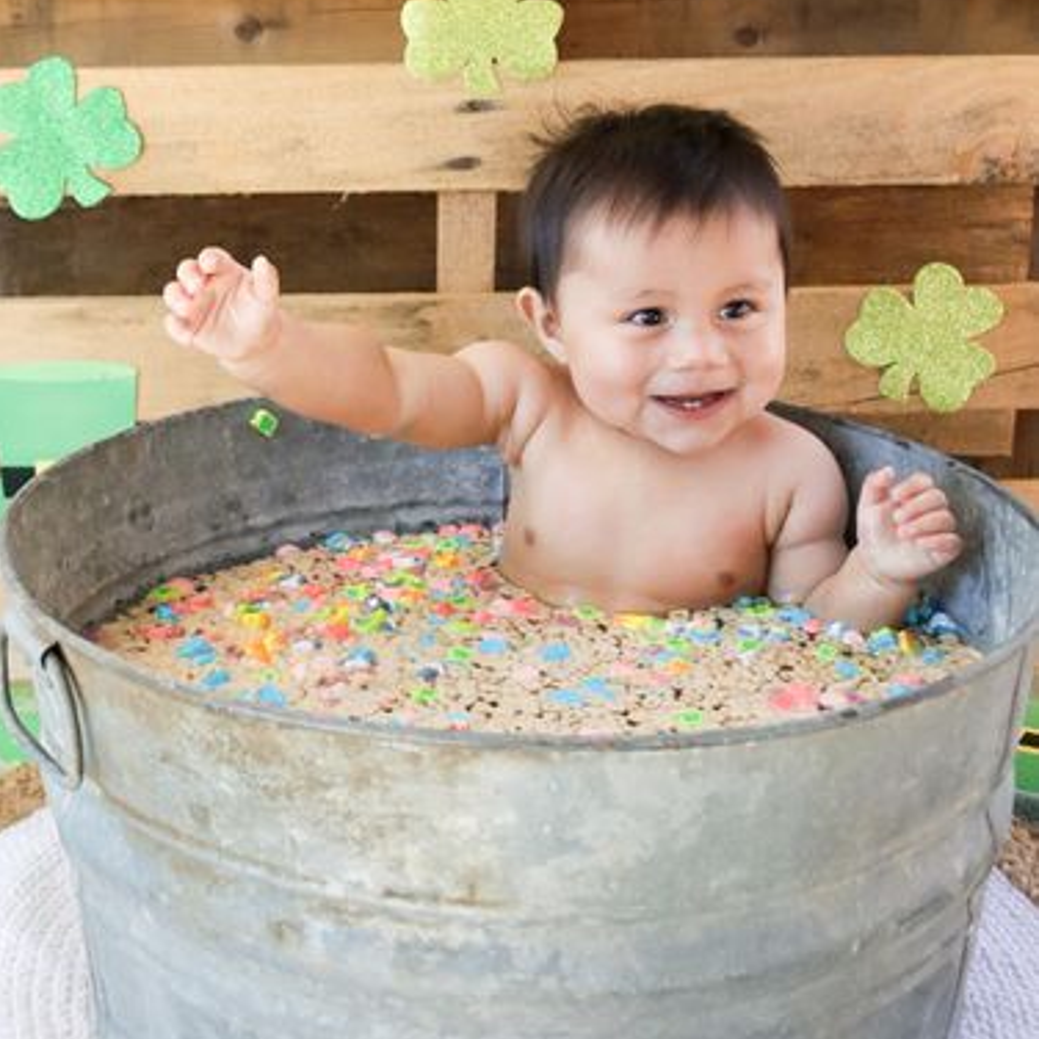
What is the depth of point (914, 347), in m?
1.76
